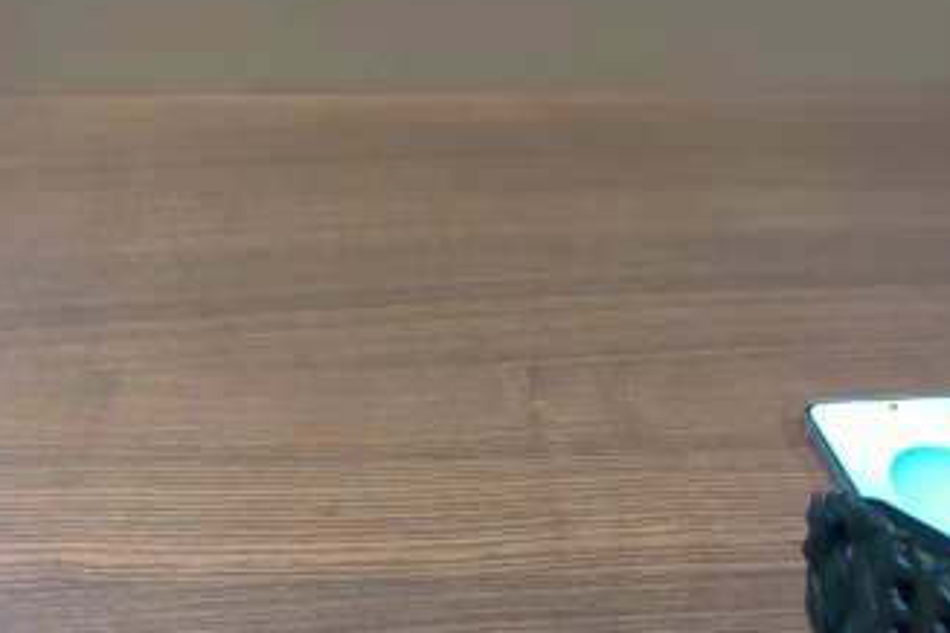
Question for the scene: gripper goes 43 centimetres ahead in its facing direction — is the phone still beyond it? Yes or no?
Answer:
no
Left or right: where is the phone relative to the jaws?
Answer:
right
